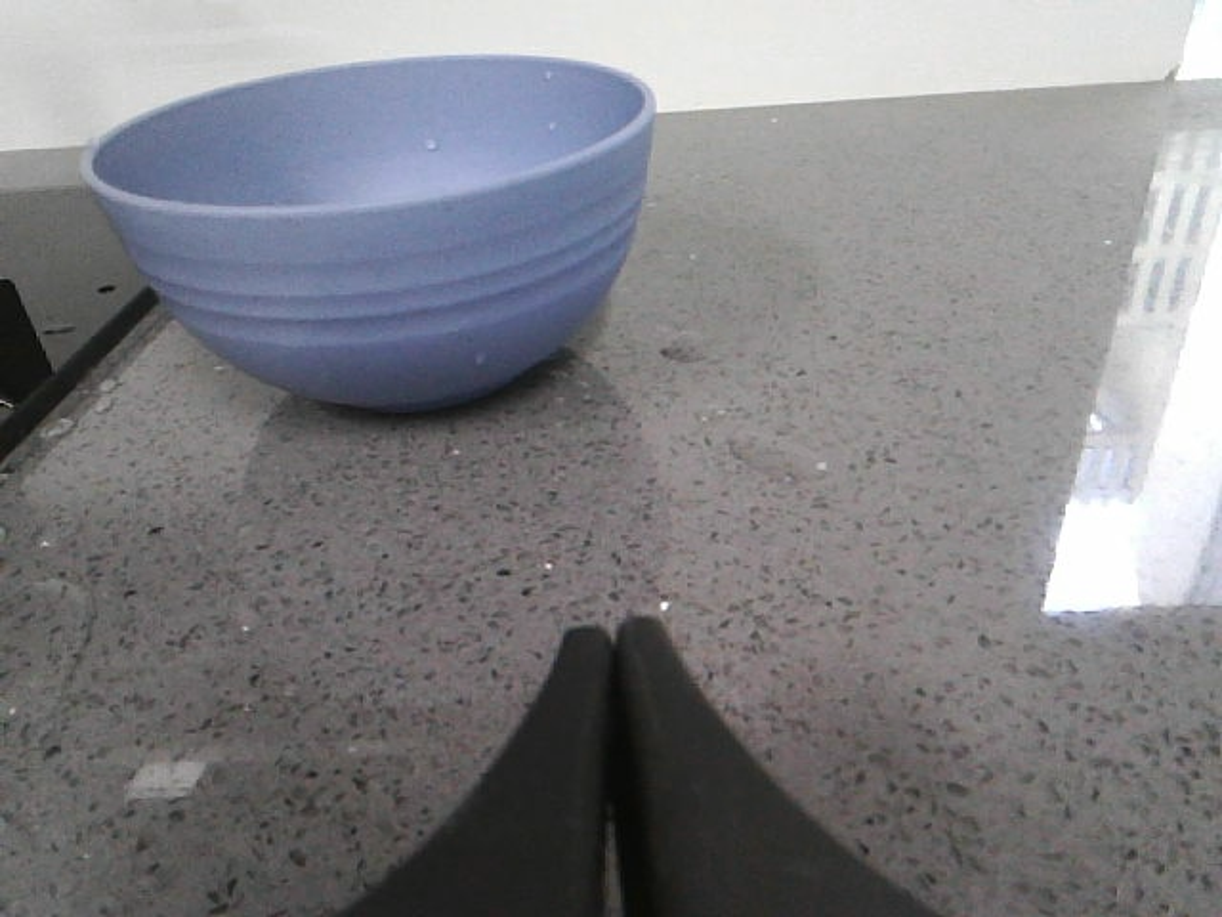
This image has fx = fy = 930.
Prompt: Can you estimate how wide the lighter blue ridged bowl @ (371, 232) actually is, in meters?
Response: 0.123m

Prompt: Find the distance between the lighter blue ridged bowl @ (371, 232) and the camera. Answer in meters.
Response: 0.194m

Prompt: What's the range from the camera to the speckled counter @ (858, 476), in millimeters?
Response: 228mm

